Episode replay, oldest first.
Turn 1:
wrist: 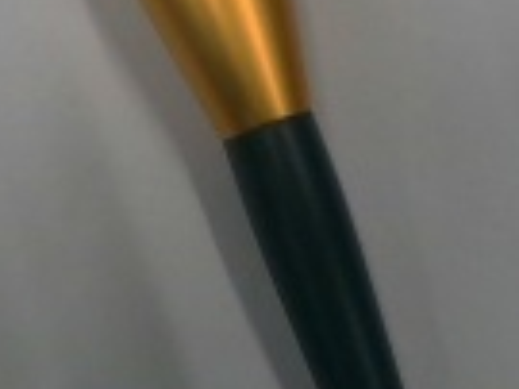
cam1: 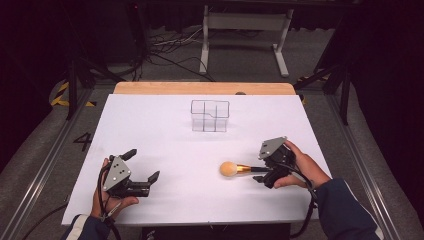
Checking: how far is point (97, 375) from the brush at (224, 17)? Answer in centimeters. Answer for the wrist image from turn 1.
7 centimetres
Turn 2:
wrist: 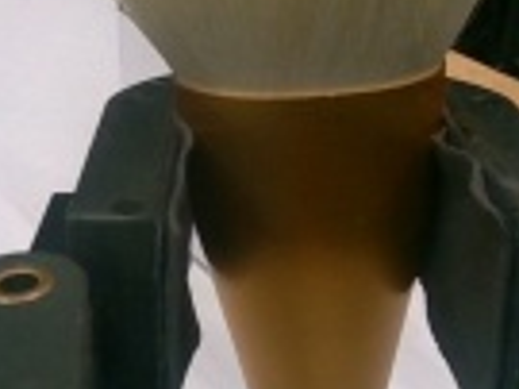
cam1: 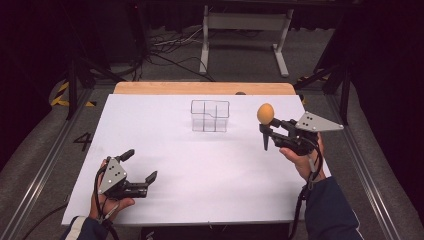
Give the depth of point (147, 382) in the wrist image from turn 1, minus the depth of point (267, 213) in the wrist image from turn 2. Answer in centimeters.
7 centimetres
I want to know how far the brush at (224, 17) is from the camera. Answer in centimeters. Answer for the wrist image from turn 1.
14 centimetres
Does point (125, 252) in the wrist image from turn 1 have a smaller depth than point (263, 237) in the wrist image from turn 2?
nope
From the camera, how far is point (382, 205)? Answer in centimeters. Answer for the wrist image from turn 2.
9 centimetres
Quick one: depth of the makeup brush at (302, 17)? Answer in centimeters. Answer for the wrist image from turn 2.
7 centimetres
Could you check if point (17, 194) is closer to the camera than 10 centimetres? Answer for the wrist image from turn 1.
nope
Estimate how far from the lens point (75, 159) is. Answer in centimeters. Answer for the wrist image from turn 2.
43 centimetres
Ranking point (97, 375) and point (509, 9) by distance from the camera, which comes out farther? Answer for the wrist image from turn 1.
point (509, 9)
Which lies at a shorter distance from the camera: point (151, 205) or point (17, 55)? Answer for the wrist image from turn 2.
point (151, 205)
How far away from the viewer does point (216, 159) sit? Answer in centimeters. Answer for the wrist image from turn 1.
16 centimetres
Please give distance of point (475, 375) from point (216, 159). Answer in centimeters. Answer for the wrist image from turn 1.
7 centimetres
